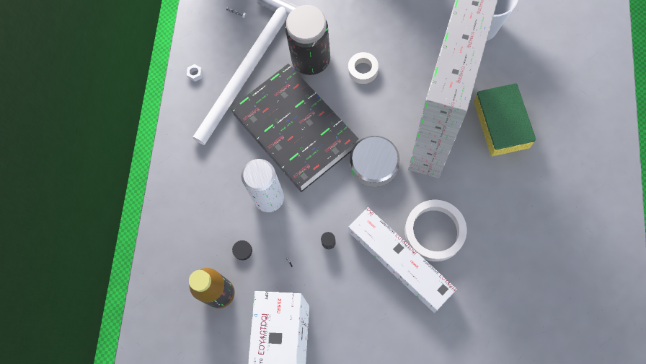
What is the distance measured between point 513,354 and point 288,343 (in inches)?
14.92

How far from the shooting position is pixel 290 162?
1.07 m

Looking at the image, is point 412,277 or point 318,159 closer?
point 412,277

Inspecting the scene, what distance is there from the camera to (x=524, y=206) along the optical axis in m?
1.05

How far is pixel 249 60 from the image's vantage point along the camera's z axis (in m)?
1.14

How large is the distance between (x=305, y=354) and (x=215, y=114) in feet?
1.46

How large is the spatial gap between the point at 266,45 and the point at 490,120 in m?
0.43

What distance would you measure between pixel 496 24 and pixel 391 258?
0.45 m

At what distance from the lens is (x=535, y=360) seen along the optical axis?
38.58 inches

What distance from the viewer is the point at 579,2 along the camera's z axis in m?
1.17

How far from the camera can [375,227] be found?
3.335ft

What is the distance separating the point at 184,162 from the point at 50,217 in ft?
1.86

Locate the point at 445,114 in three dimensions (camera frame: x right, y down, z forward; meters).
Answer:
(0.165, -0.091, 0.833)

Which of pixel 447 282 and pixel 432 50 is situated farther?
pixel 432 50

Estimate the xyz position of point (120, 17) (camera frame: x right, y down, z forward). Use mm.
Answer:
(-592, -478, 1808)

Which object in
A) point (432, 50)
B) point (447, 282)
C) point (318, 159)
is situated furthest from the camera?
point (432, 50)

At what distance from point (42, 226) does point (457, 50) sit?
1.08m

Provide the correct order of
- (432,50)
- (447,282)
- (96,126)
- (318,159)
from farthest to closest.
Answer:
(96,126)
(432,50)
(318,159)
(447,282)

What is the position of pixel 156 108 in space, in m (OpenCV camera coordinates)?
(-0.542, -0.239, 2.023)

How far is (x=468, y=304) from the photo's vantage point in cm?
101.1

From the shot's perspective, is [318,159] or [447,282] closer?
[447,282]

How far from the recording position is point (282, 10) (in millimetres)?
1165

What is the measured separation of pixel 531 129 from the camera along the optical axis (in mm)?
1055
